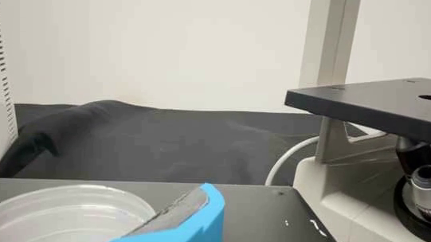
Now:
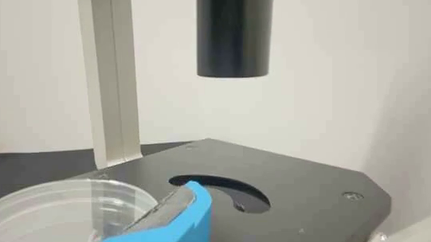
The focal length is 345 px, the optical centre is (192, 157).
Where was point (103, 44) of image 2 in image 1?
out of view
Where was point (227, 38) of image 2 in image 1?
out of view
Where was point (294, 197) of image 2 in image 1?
out of view
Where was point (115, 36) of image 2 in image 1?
out of view
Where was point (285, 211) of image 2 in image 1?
out of view
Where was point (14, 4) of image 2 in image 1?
out of view
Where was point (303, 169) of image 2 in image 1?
out of view
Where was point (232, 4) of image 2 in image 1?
out of view
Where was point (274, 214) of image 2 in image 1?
out of view
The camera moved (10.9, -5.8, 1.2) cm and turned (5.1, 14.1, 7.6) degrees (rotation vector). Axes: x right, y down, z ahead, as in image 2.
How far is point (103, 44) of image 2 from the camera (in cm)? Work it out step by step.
In image 1: out of view, so can't triangulate
Depth by eye ≈ 30.3 cm
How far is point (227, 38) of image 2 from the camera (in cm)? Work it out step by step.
In image 1: out of view, so can't triangulate
Depth by eye ≈ 20.3 cm
